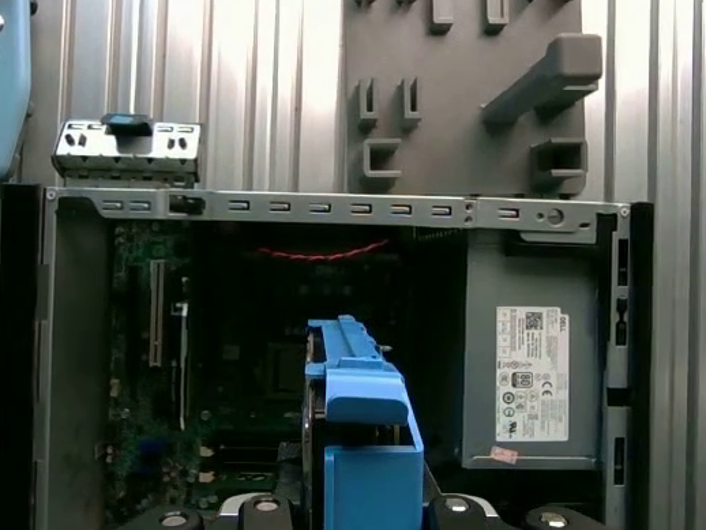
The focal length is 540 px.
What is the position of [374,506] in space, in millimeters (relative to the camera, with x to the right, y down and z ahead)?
(4, 49, 112)

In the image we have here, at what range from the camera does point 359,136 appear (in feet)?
1.516

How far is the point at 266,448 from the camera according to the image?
44.3 centimetres

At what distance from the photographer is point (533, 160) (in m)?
0.470

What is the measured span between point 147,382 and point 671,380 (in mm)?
455

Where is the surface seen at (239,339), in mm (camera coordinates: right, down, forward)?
(-94, 62, 442)

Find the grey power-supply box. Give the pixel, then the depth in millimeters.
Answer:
[532,367], 319 millimeters

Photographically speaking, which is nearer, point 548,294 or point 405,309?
point 548,294

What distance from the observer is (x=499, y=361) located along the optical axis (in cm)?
31.7

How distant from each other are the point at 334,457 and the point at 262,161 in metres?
0.381

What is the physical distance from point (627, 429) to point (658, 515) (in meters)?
0.249

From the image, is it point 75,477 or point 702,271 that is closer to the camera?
point 75,477

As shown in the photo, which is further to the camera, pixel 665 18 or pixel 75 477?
pixel 665 18

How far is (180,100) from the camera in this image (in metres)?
0.455

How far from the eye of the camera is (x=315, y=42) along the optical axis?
0.464m

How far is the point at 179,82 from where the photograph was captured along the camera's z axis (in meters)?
0.454

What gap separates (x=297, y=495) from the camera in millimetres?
121

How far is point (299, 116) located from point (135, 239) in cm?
17.4
